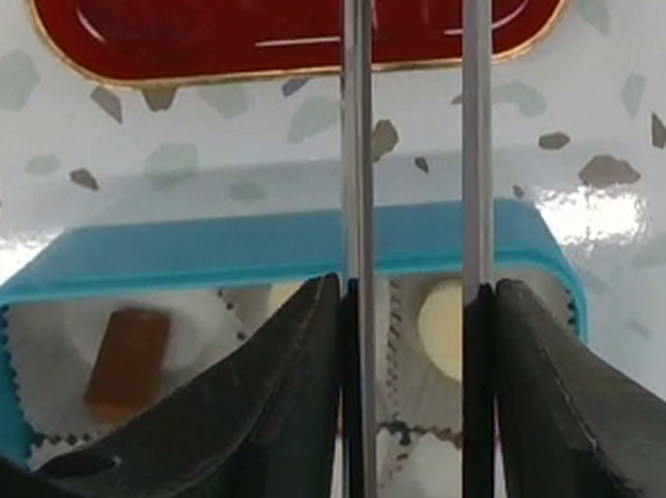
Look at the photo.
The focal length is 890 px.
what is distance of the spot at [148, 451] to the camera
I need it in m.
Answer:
0.081 m
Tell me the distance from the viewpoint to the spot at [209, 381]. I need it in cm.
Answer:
10.2 cm
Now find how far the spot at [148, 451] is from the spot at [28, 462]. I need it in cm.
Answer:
25.0 cm
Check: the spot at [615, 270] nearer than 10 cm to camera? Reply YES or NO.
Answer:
NO
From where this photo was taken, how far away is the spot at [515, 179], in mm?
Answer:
303 mm
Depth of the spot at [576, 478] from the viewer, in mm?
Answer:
69 mm
